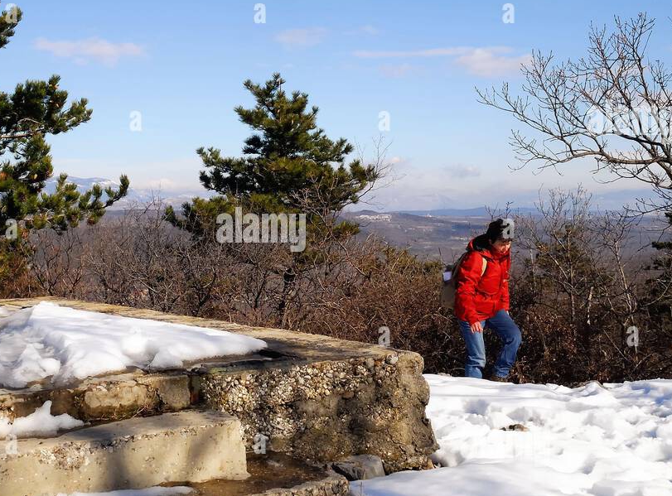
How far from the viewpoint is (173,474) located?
266cm

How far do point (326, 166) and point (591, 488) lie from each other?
1854 centimetres

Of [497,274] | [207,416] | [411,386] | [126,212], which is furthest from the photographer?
[126,212]

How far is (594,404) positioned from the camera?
499 centimetres

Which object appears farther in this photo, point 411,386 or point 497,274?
point 497,274

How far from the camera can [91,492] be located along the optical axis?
2460mm

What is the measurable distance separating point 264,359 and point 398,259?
32.1 ft

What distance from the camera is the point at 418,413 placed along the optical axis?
3759 mm

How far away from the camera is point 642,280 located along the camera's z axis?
1285 cm

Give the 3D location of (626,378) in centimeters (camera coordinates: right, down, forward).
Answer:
(463, 211, 1180)

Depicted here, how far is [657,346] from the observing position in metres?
12.4

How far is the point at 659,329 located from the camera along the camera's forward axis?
12.4 meters

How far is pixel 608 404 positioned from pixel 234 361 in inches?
114

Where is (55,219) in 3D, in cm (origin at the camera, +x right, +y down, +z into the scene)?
(-586, -59, 1416)

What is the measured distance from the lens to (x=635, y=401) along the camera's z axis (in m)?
5.18

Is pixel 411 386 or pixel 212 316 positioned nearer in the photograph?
pixel 411 386

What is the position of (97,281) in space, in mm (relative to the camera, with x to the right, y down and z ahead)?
(-5611, 797, 16020)

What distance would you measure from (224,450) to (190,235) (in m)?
14.9

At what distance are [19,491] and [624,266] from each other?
1202cm

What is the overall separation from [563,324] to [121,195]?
9.57 meters

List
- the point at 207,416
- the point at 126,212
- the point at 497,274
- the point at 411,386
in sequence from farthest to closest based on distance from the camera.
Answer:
the point at 126,212 → the point at 497,274 → the point at 411,386 → the point at 207,416

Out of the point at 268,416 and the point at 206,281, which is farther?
the point at 206,281

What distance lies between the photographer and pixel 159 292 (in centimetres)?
1457
